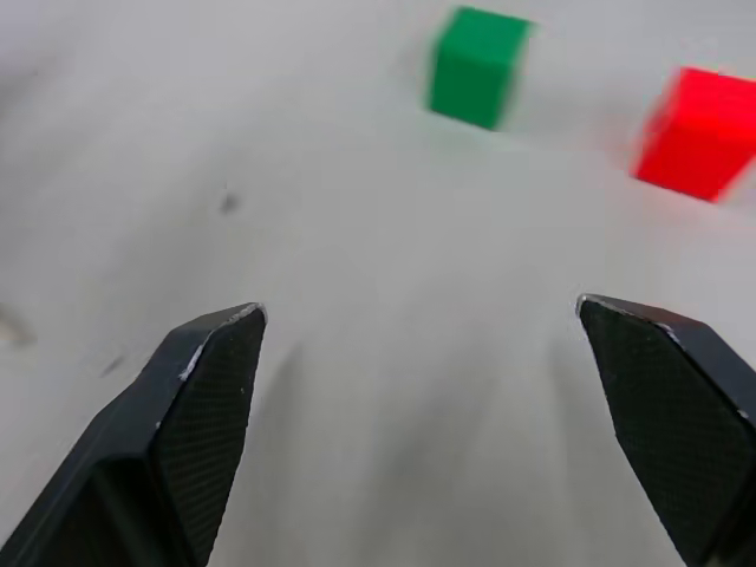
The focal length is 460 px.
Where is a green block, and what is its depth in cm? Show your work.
Pixel: (478, 50)
Edge pixels: (435, 54), (513, 76)
Size in the image = sqrt((513 - 435)**2 + (76 - 54)**2) = 81 px
True size ~ 3.1 cm
Distance from the camera = focal length * true size / size in the image = 460 * 3.1 / 81 = 17.6 cm
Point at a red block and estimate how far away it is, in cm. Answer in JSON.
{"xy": [699, 142], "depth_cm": 15.4}
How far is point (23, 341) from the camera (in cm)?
14.4
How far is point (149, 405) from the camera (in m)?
0.06
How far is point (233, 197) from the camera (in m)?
0.17
